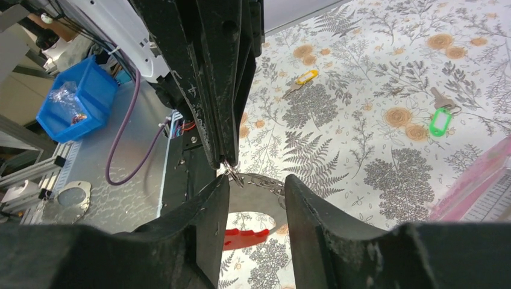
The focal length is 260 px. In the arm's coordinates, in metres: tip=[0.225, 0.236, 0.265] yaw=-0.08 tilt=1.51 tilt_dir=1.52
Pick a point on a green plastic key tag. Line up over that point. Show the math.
Green plastic key tag: pixel (442, 117)
Going straight down, the gripper lands at: (332, 268)
Error right in the image ≈ 0.195 m
Error up in the image ≈ 0.191 m
Image right, in the arm's axes = (cos(yaw), sin(yaw)) = (cos(-0.08), sin(-0.08)) = (0.997, -0.080)
Image up, in the arm's axes = (-sin(yaw), cos(yaw)) = (0.080, 0.997)
Move = error right × image right + error up × image up = 0.195 × (0.997, -0.080) + 0.191 × (0.080, 0.997) = (0.210, 0.175) m
Goal = tip + move = (0.225, 0.236) + (0.210, 0.175) = (0.435, 0.411) m
Length of the move = √(0.210² + 0.175²) = 0.273 m
Lined up to begin with (within 0.02 m)? 0.273 ≥ 0.02, so no
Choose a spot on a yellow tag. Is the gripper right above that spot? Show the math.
Yellow tag: pixel (311, 74)
Going straight down, the gripper lands at: (332, 268)
Error right in the image ≈ 0.018 m (as if seen from straight overhead; perspective puts the point's pixel left of the landing spot)
Error up in the image ≈ 0.374 m
Image right, in the arm's axes = (cos(yaw), sin(yaw)) = (cos(-0.08), sin(-0.08)) = (0.997, -0.080)
Image up, in the arm's axes = (-sin(yaw), cos(yaw)) = (0.080, 0.997)
Move = error right × image right + error up × image up = 0.018 × (0.997, -0.080) + 0.374 × (0.080, 0.997) = (0.048, 0.371) m
Goal = tip + move = (0.225, 0.236) + (0.048, 0.371) = (0.273, 0.607) m
Length of the move = √(0.048² + 0.371²) = 0.374 m
Lined up (within 0.02 m)? 0.374 ≥ 0.02, so no
